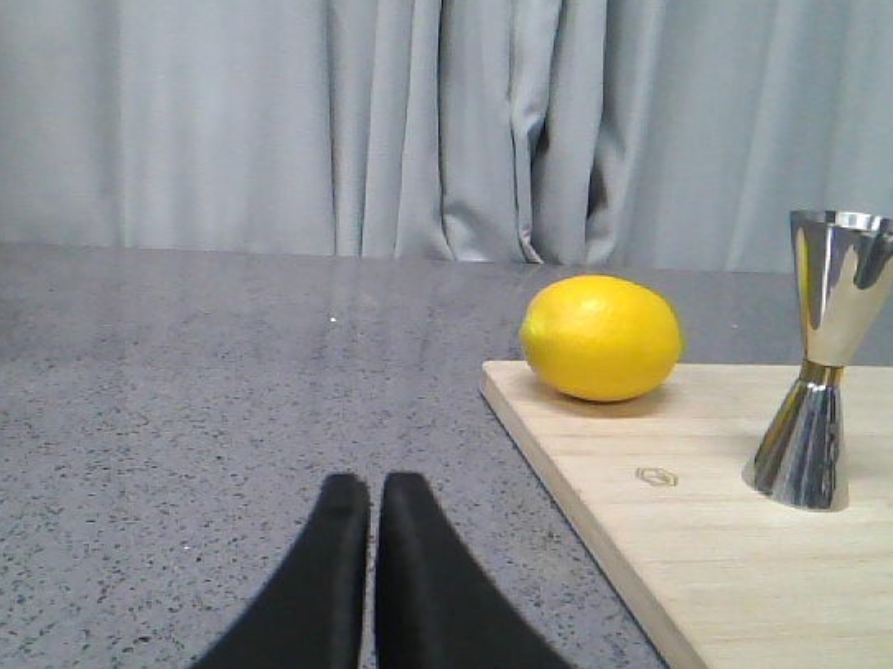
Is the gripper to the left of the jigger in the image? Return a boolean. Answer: true
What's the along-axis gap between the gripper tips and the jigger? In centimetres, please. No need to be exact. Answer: about 20 centimeters
